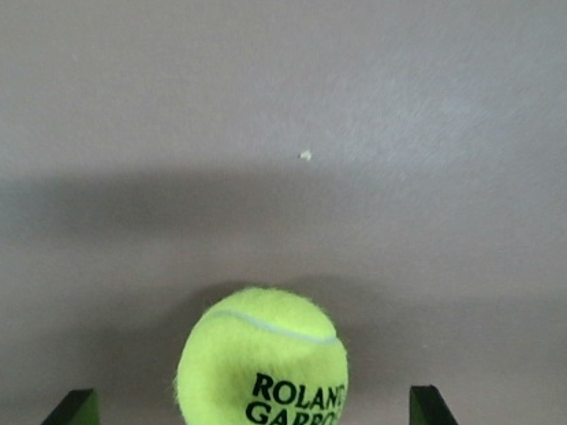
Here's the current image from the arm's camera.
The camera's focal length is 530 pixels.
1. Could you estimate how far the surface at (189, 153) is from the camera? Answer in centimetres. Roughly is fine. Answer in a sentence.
Seen from the camera, the surface at (189, 153) lies at a depth of 23 centimetres.
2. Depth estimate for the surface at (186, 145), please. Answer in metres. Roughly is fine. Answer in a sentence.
Relative to the camera, the surface at (186, 145) sits at a depth of 0.23 metres.
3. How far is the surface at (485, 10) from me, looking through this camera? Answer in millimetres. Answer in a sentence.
The surface at (485, 10) has a depth from the camera of 226 millimetres.
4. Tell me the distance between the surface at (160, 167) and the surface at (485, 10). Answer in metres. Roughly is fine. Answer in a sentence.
The distance separating the surface at (160, 167) and the surface at (485, 10) is roughly 0.16 metres.
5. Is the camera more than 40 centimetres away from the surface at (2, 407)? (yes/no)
no
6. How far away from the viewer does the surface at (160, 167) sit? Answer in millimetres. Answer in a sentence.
From the lens, the surface at (160, 167) is about 233 millimetres away.
